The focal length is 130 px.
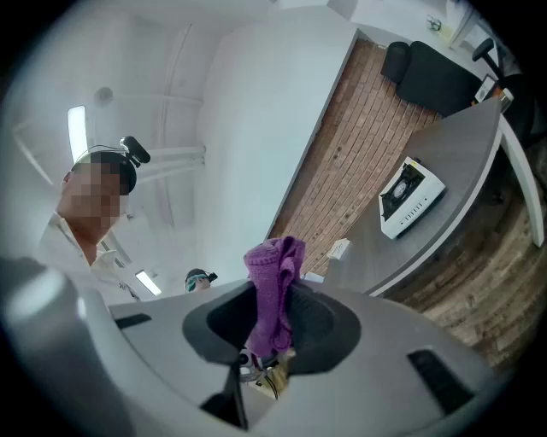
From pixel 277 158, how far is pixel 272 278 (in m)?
1.16

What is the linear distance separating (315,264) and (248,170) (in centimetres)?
132.0

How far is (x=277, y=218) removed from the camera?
4.999ft

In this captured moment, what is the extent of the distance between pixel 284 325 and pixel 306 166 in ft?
3.96

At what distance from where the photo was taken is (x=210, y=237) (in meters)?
2.35

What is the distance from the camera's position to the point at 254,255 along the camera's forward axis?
3.87 inches

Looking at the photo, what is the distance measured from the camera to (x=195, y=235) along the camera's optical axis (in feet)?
9.06

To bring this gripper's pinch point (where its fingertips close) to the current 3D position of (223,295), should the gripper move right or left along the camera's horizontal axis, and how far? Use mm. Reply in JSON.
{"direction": "left", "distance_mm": 24}

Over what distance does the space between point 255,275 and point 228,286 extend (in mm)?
21

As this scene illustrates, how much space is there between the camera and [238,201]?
1.57 metres

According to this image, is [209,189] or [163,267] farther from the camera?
[163,267]

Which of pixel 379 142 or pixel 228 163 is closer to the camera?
pixel 379 142

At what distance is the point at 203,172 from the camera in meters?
1.78

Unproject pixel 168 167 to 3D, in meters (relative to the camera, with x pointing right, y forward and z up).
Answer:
(-1.340, 1.351, 0.622)

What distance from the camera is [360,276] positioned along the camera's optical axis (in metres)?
0.48

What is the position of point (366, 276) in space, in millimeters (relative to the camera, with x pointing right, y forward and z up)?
(388, 434, -254)

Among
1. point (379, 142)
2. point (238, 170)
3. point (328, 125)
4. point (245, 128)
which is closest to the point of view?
point (379, 142)

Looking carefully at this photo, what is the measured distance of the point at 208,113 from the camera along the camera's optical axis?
1.34 metres

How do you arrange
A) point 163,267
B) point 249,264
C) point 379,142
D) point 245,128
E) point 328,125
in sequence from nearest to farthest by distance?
point 249,264 → point 379,142 → point 328,125 → point 245,128 → point 163,267

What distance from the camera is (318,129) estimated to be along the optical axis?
944mm

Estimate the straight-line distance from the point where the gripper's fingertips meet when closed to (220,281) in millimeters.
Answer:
3601

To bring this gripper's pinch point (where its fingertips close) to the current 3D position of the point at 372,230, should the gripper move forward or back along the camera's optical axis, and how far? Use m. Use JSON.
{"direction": "forward", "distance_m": 0.531}

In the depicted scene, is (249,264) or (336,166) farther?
(336,166)

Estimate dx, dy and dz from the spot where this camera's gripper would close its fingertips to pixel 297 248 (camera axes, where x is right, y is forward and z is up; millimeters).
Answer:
(29, 4, 24)

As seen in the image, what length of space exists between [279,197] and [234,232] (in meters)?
0.96

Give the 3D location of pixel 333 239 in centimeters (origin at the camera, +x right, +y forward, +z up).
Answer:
(61.9, 121.7, -24.0)

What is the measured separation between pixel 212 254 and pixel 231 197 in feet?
5.47
